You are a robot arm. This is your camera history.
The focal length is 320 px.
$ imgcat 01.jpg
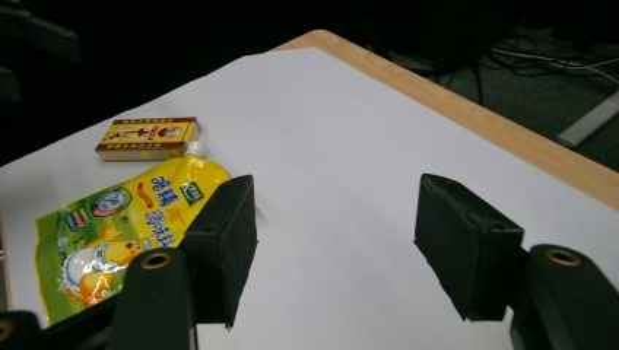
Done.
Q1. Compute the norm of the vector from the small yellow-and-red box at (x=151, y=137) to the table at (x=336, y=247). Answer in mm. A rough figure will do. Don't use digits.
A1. Two hundred seventy-six millimetres.

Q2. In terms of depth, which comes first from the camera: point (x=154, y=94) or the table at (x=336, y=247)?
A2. The table at (x=336, y=247).

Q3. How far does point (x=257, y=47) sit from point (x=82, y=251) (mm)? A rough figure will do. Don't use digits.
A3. One thousand one hundred twenty-five millimetres.

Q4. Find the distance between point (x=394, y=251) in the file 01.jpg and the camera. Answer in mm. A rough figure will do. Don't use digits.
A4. Three hundred one millimetres.

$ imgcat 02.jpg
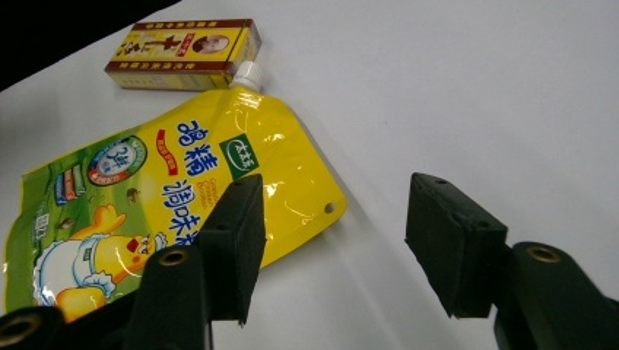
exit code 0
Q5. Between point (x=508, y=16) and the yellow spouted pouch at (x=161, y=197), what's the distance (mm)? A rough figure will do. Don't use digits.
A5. Two hundred seventy-two millimetres.

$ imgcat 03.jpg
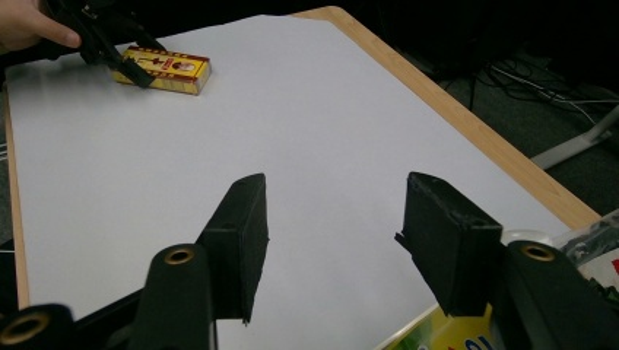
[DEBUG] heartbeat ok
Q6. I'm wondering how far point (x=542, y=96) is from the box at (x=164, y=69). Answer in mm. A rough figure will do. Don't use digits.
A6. One thousand nine hundred nine millimetres.

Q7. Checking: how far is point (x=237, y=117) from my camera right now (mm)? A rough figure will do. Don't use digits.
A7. Four hundred twenty-one millimetres.

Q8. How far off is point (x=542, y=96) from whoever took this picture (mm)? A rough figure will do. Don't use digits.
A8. One thousand six hundred sixty-six millimetres.

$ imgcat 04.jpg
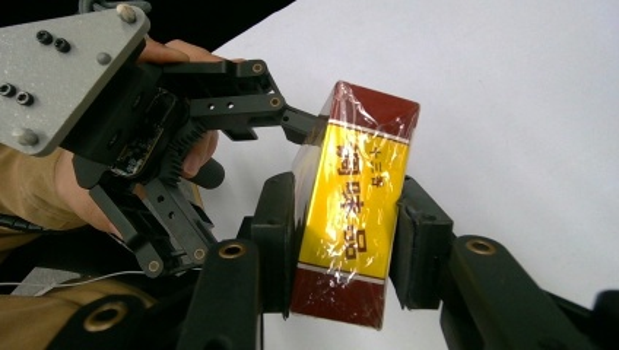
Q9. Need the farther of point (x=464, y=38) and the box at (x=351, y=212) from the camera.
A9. Point (x=464, y=38).

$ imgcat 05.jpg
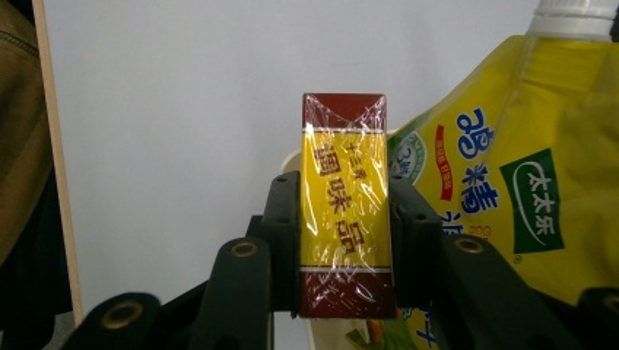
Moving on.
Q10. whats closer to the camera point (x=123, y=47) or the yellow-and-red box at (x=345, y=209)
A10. The yellow-and-red box at (x=345, y=209).

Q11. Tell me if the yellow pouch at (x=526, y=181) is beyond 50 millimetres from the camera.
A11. Yes.

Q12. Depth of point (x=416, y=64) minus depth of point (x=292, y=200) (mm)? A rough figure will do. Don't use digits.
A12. Two hundred nineteen millimetres.

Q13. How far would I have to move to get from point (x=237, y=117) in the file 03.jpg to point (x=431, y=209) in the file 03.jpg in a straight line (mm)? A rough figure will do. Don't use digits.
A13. Three hundred seventy-one millimetres.

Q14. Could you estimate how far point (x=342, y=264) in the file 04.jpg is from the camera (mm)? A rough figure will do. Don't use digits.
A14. Eighty-one millimetres.

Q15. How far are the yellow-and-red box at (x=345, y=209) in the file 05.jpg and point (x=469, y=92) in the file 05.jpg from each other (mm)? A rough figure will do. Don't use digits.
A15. One hundred two millimetres.

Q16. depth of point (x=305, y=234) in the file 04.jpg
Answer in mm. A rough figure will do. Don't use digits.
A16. Eighty-two millimetres.

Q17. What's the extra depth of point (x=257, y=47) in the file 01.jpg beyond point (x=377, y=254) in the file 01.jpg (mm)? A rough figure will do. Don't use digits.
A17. Nine hundred sixty-five millimetres.

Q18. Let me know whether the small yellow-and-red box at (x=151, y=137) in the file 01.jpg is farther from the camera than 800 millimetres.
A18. No.

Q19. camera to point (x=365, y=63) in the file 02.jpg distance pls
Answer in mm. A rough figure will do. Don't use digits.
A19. Two hundred thirty-seven millimetres.

